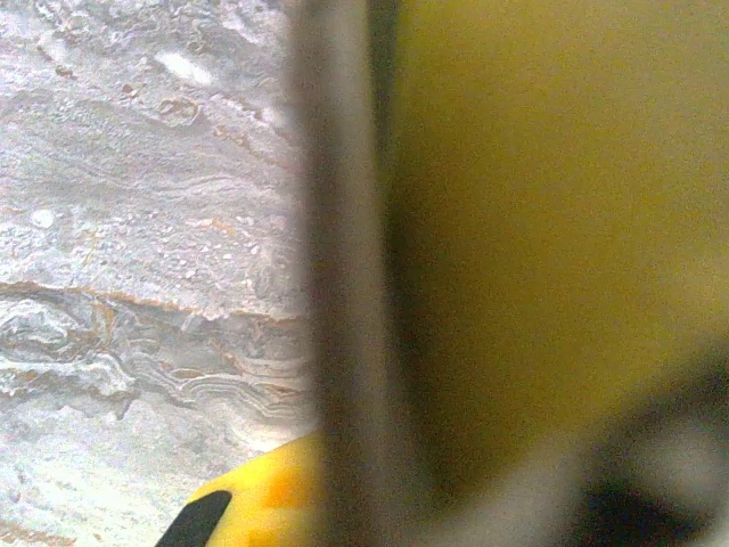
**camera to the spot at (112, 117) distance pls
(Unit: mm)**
It's 249 mm away.

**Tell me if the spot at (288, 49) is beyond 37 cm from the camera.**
no

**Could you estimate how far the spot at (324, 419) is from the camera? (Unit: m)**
Somewhere near 0.258 m.

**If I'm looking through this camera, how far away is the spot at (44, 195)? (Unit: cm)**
24.2 cm or so.

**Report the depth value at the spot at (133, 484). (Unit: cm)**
Roughly 24.1 cm.

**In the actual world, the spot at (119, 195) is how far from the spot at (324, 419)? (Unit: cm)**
Just about 17.2 cm.

